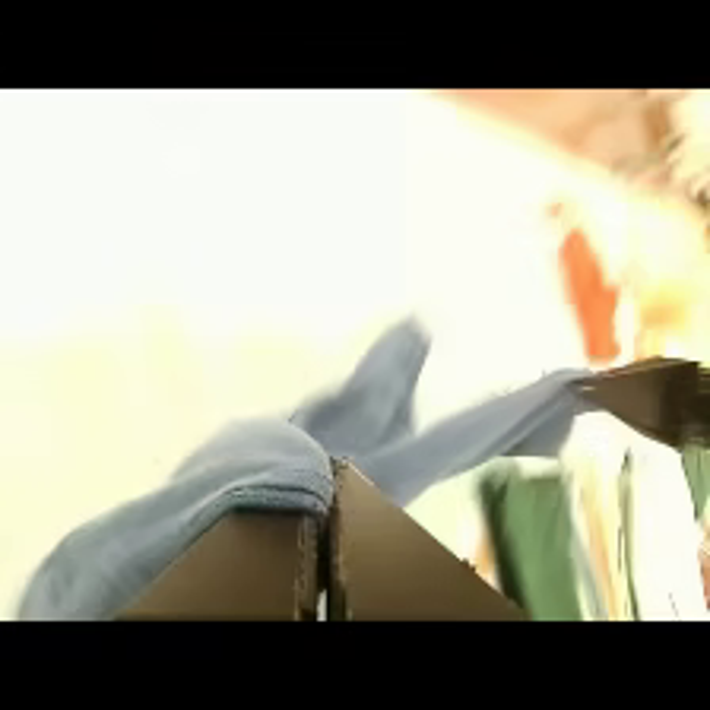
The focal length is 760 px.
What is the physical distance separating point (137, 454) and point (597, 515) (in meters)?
0.778

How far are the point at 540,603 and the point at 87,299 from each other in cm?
64.2

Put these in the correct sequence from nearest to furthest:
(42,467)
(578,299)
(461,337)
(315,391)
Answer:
(42,467), (315,391), (461,337), (578,299)

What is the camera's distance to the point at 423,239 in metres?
0.878

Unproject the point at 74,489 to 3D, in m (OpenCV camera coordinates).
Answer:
(-0.154, 0.073, 0.456)

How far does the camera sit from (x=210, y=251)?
58.0cm

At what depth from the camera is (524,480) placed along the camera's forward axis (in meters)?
0.928

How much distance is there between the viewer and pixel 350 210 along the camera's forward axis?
756mm

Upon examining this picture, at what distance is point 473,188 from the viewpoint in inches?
40.80

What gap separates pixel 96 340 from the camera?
1.589ft

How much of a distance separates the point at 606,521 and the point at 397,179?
59.0 centimetres

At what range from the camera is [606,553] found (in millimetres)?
1065

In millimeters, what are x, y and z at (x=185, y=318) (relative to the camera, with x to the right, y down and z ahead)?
(-105, -35, 548)

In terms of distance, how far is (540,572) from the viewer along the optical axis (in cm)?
89.6

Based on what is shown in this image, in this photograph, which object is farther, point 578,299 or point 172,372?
point 578,299

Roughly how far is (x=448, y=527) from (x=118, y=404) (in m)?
0.419

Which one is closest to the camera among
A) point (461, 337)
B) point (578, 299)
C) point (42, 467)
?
point (42, 467)

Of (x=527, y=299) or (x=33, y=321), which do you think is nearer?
(x=33, y=321)

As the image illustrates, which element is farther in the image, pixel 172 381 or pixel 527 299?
pixel 527 299

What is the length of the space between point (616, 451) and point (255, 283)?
77.4 centimetres

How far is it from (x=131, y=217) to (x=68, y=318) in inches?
3.62

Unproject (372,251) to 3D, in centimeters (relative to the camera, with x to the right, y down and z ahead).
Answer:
(4.2, -11.8, 77.7)

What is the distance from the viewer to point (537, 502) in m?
0.936
